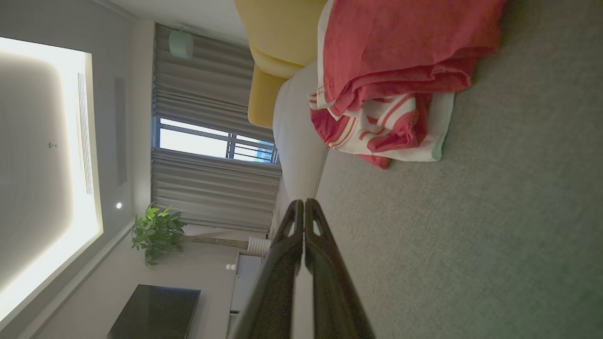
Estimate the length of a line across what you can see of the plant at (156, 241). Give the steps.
Physical size ≈ 70.7 cm
Endpoints: (154, 264), (160, 212)
Size in pixels = √((160 − 154)² + (264 − 212)²) = 52 px
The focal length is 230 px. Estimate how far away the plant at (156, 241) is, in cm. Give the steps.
Depth = focal length × physical size ÷ size in pixels = 230 × 70.7 ÷ 52 = 312.7 cm
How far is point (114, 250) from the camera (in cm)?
317.0
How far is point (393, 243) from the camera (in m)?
0.185
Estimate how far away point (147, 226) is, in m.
3.101
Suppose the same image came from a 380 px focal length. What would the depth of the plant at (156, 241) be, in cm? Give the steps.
Depth = focal length × physical size ÷ size in pixels = 380 × 70.7 ÷ 52 = 516.7 cm
